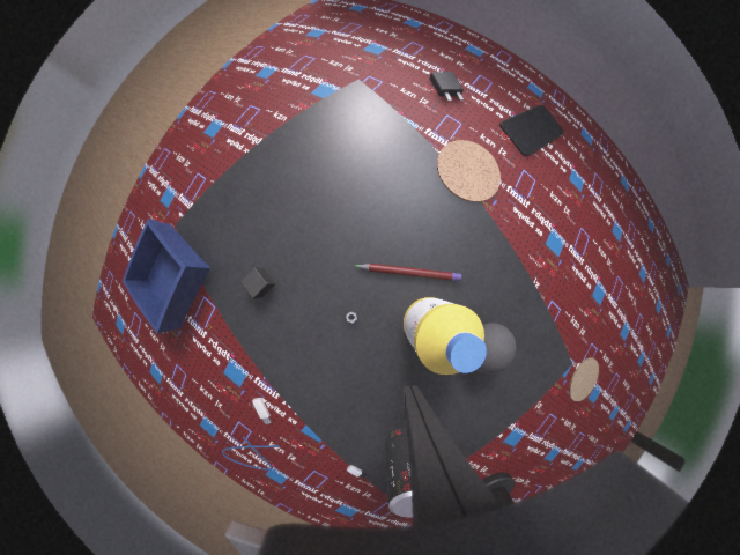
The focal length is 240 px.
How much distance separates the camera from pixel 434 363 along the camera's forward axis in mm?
200

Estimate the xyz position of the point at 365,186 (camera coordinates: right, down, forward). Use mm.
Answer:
(-5, -123, 313)

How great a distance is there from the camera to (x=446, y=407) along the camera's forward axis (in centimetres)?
30.8

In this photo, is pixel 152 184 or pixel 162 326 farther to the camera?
pixel 152 184

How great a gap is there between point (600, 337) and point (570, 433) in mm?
207

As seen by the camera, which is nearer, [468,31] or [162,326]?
[162,326]

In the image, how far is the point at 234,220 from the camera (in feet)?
1.04

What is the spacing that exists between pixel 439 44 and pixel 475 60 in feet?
0.26

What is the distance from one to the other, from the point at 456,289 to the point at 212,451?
20.78 inches

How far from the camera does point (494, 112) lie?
31.2 centimetres

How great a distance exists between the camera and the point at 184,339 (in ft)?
1.04

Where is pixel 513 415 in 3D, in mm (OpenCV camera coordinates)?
(237, 227, 306)

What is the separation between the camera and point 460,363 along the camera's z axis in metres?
0.17

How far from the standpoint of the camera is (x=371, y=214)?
313 mm

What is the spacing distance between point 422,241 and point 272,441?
38.9cm

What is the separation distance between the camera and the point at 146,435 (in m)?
1.18
